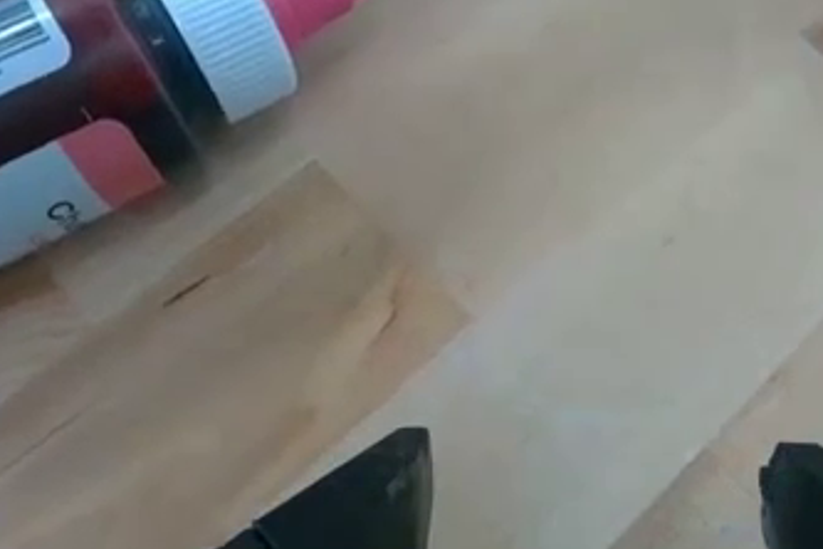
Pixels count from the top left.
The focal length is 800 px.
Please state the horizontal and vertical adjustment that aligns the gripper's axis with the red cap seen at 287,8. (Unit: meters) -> left by 0.050 meters, up by 0.060 meters
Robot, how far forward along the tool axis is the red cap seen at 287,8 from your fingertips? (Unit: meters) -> 0.047 meters
